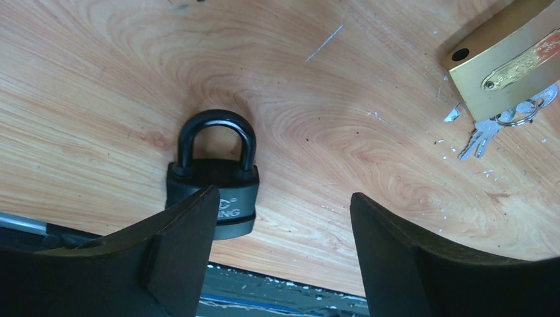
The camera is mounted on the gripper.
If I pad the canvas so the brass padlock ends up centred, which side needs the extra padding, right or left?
Right
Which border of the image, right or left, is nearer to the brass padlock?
Right
